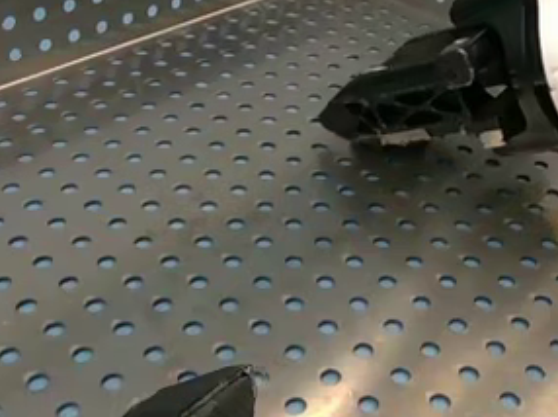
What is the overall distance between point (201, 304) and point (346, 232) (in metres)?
0.06

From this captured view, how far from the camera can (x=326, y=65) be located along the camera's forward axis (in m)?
0.37

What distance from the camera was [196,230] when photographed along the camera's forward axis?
0.27m

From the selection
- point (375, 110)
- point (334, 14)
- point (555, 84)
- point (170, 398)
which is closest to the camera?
point (170, 398)

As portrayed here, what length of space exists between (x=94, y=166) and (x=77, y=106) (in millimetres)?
45

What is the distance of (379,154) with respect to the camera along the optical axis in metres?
0.31

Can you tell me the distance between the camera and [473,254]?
26.4cm

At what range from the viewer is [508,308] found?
242mm

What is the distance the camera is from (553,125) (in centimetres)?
27.0

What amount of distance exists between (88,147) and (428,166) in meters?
0.13

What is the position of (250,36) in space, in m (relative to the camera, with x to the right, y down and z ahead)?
(-0.012, -0.083, 0.386)

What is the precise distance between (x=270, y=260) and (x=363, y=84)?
0.09 meters

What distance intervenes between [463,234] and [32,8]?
21.3cm

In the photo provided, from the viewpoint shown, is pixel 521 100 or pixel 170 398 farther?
pixel 521 100

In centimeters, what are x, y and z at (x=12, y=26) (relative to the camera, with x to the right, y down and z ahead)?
(-11.2, -7.7, 35.4)

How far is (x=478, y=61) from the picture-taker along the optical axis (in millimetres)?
267

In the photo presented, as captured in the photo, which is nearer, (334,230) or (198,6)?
(334,230)

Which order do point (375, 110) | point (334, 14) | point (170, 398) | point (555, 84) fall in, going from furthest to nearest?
point (334, 14)
point (375, 110)
point (555, 84)
point (170, 398)

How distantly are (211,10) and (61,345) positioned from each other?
238 millimetres

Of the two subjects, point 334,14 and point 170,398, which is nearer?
point 170,398

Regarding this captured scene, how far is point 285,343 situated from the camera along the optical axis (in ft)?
0.76

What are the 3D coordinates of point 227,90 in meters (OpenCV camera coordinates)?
(-0.021, -0.050, 0.345)

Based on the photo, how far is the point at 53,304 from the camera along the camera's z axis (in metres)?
0.24
